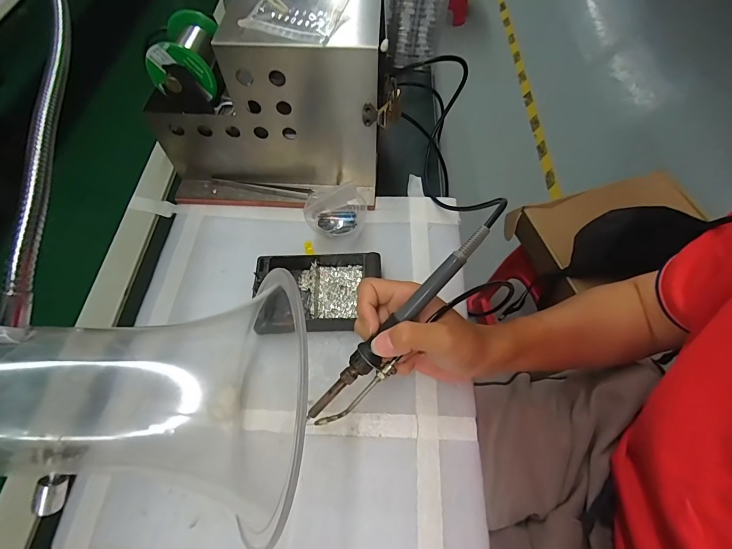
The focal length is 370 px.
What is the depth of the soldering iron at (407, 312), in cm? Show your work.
Edge pixels: (491, 200), (321, 424)
Real size across the line of sight ≈ 21.9 cm
Apparent size = sqrt((491 - 321)^2 + (424 - 200)^2) = 281 px
Distance from the camera = focal length * real size / apparent size = 370 * 21.9 / 281 = 28.8 cm
